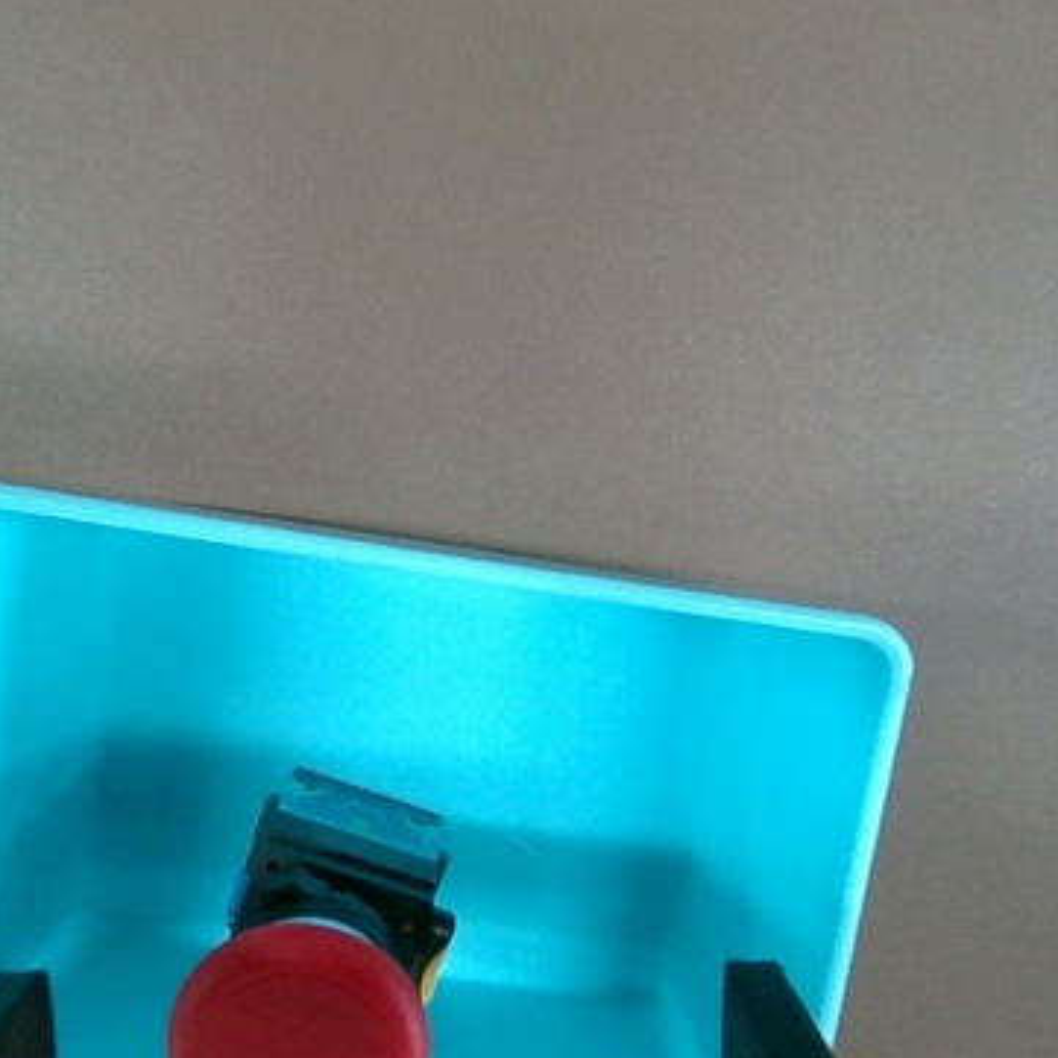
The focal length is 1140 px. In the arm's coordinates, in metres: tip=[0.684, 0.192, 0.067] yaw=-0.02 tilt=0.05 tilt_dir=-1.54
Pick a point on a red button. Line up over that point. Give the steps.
Red button: at (303, 1044)
Where the gripper would land: (397, 976)
Offset right in the picture ≈ -0.014 m
Offset up in the picture ≈ -0.007 m
Picture right, in the arm's axes = (cos(yaw), sin(yaw)) = (cos(-0.02), sin(-0.02)) = (1.000, -0.020)
Picture up, in the arm's axes = (-sin(yaw), cos(yaw)) = (0.020, 1.000)
Move = offset right × picture right + offset up × picture up = -0.014 × (1.000, -0.020) + (-0.007) × (0.020, 1.000) = (-0.014, -0.007) m
Target = tip + move = (0.684, 0.192) + (-0.014, -0.007) = (0.670, 0.185) m
Distance to move = √((-0.014)² + (-0.007)²) = 0.016 m
Lined up already (within 0.02 m)? 0.016 < 0.02, so yes
